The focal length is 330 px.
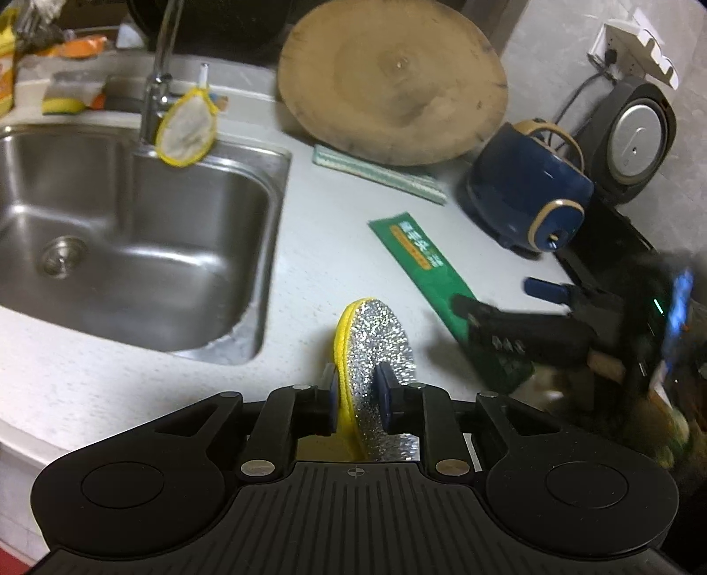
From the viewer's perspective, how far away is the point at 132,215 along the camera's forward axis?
0.468 m

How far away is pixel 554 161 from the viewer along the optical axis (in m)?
0.405

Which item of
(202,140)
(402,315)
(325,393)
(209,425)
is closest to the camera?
(209,425)

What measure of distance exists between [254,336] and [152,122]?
391 millimetres

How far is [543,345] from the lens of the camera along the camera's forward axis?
17.5cm

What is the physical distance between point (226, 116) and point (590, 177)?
75.2cm

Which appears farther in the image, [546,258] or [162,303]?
[546,258]

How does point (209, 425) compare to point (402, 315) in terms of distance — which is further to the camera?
point (402, 315)

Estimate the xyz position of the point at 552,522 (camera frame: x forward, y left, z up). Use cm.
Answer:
(3.9, -3.5, -4.0)

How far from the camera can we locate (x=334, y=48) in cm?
43.1

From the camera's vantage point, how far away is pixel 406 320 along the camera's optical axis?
304 millimetres

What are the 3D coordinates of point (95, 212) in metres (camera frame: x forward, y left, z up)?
(0.464, 0.486, 0.148)

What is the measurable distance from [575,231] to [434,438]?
554 millimetres

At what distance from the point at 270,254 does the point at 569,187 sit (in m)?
0.446

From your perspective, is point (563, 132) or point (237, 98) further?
point (237, 98)

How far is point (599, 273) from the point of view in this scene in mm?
501

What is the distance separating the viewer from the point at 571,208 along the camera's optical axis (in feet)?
1.411

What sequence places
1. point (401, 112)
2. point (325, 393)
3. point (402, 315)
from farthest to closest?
point (401, 112)
point (402, 315)
point (325, 393)

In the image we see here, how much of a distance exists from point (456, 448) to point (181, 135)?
0.503 metres

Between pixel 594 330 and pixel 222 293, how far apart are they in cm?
48.8

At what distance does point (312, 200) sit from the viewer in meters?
0.400

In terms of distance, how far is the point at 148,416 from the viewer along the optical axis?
0.159 meters

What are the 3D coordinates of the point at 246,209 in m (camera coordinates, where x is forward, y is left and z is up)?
(0.465, 0.162, 0.122)
